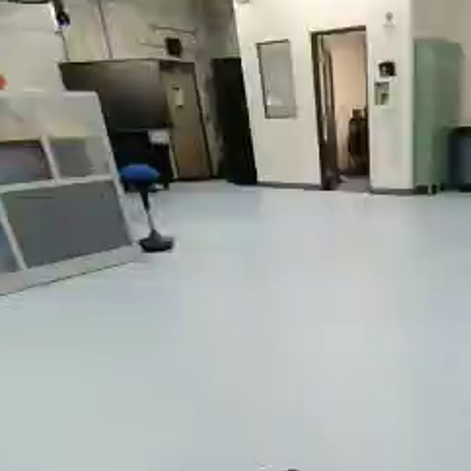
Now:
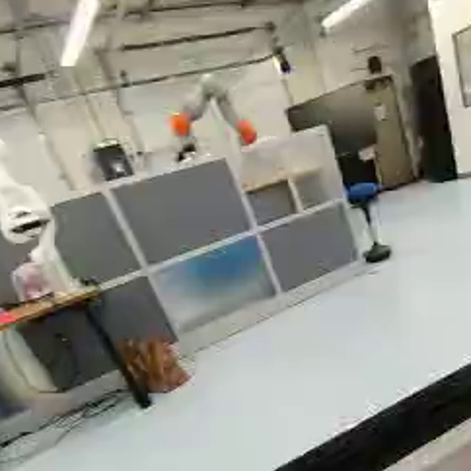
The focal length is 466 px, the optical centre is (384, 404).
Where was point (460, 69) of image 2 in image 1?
[263, 79]
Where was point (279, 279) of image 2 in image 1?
[22, 252]
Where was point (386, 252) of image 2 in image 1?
[167, 243]
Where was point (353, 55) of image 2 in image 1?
[148, 29]
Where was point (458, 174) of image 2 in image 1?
[257, 181]
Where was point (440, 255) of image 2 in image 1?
[223, 256]
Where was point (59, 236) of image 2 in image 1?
out of view
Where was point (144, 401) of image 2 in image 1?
out of view
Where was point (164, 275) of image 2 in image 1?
out of view
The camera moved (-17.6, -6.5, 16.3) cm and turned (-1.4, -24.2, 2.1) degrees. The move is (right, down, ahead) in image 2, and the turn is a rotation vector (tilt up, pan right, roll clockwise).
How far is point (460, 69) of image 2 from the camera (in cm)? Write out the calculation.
Same point in image 1: (263, 79)
Lens distortion: small
Without the rotation = (263, 79) rotated by (1.4, 24.2, -2.1) degrees = (451, 71)
Parallax in x = 451 − 460 = -9 px, too small to triangulate
Depth by eye ≈ 755.1 cm
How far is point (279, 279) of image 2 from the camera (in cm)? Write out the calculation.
Same point in image 1: (22, 252)
Lens distortion: too large to triangulate
Depth by eye ≈ 387.9 cm
